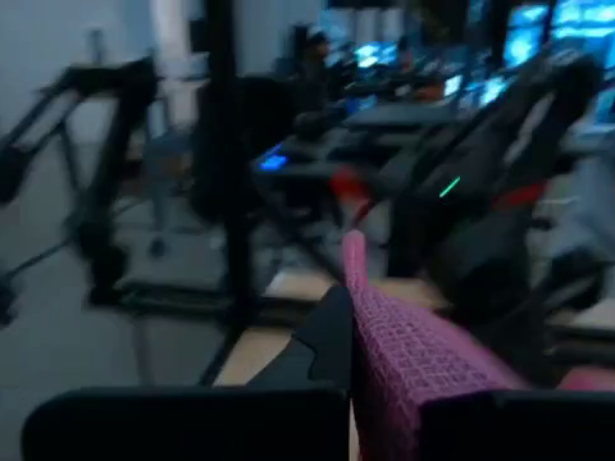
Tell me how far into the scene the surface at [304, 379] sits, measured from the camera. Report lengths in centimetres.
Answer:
That's 6.0 centimetres.
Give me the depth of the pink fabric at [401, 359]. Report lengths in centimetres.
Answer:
Maybe 6.7 centimetres.
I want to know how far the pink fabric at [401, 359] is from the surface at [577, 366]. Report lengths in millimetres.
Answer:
approx 615 millimetres
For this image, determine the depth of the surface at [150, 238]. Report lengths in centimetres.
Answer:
Approximately 282.3 centimetres.
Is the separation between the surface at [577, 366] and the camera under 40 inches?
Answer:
Yes.
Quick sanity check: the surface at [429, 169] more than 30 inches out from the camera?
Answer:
No.
